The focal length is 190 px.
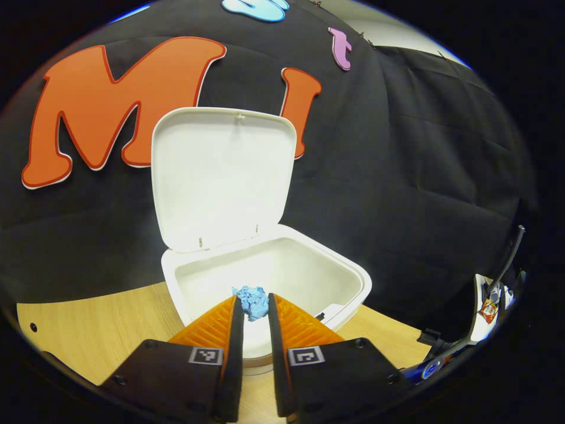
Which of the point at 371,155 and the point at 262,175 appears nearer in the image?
the point at 262,175

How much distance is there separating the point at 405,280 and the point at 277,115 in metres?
0.779

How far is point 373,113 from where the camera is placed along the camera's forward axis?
22.93 inches

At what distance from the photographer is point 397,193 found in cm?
60.3

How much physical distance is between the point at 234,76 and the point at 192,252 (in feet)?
1.302

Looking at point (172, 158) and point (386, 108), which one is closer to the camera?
point (172, 158)

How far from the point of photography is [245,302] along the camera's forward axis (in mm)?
125

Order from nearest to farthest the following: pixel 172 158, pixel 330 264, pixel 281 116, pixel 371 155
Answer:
1. pixel 172 158
2. pixel 330 264
3. pixel 281 116
4. pixel 371 155

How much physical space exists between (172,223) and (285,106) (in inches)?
16.95

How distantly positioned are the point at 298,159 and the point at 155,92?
0.434 meters

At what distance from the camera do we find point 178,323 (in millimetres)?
333

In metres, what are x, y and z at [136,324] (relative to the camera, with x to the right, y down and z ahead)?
(-0.348, 0.323, 0.278)

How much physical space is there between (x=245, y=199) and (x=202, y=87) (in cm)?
26.5

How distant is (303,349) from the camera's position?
0.064m

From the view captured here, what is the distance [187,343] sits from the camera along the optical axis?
65 mm

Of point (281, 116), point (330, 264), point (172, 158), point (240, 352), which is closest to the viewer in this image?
point (240, 352)

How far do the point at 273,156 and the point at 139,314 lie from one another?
52.3 centimetres

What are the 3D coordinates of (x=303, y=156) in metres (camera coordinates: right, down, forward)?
(0.069, -0.194, 0.566)

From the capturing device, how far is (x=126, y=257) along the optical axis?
28.3 centimetres

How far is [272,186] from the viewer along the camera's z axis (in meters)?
0.295

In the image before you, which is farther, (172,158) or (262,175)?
(262,175)

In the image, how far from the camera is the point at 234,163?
0.768 ft

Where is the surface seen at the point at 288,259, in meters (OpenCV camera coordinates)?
(0.011, 0.090, 0.304)
